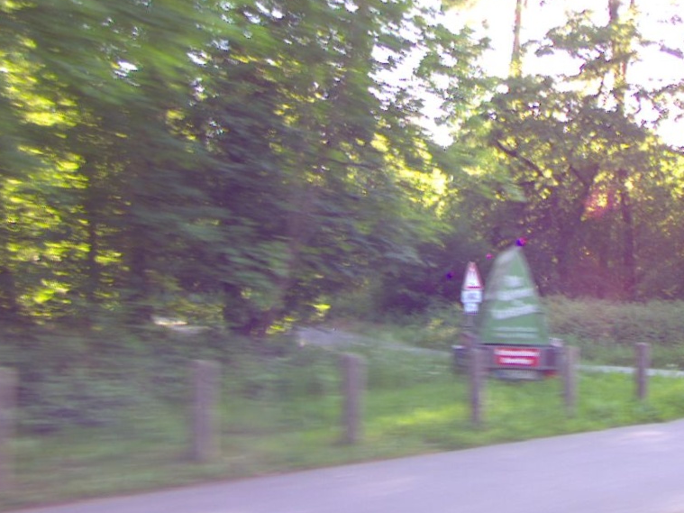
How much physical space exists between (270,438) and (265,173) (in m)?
10.9

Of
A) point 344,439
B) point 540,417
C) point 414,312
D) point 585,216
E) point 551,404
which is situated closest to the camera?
point 344,439

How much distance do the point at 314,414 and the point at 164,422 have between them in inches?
68.5

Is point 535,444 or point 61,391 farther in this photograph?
point 535,444

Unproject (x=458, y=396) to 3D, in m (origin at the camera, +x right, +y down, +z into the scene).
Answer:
(1.40, 1.62, 10.69)

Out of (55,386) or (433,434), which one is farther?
(433,434)

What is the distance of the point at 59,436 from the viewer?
24.2ft

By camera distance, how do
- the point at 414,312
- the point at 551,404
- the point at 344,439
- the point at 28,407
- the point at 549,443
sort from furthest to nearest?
the point at 414,312 → the point at 551,404 → the point at 549,443 → the point at 344,439 → the point at 28,407

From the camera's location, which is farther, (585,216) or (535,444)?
(585,216)

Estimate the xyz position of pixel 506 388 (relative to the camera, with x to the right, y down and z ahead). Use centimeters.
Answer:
(193, 149, 1038)

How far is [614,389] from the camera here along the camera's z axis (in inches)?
455

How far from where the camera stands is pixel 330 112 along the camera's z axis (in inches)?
546

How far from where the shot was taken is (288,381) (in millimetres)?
10640

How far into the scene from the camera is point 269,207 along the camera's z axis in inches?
732

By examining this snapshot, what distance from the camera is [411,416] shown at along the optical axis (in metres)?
8.94

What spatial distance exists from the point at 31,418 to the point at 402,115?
7.10 metres

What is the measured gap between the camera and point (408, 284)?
31840mm

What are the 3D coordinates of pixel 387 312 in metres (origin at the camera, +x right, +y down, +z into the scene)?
(1.60, 1.90, 31.45)

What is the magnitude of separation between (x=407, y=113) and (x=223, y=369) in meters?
4.50

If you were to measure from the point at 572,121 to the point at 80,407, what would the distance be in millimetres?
28235

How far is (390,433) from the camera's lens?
28.2 ft

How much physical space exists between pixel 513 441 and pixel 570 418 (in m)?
1.42

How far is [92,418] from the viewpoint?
25.8 ft
